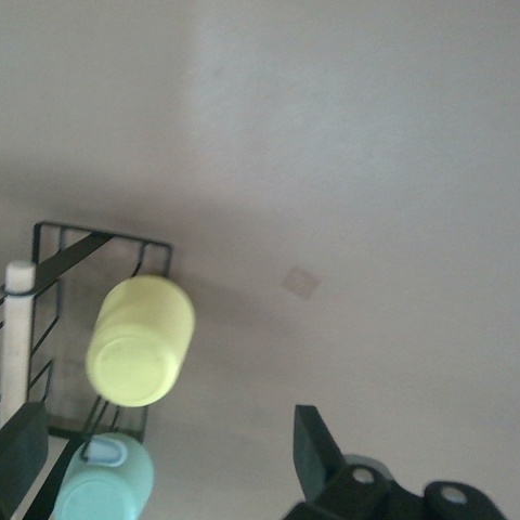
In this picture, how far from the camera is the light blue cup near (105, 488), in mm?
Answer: Approximately 280 mm.
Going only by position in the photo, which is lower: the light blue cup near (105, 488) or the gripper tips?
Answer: The light blue cup near (105, 488).
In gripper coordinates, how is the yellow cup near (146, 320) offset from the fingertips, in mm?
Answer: 25 mm left; 9 mm up; 111 mm forward.
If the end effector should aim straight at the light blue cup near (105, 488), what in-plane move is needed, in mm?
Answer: 54 mm left; 106 mm down.
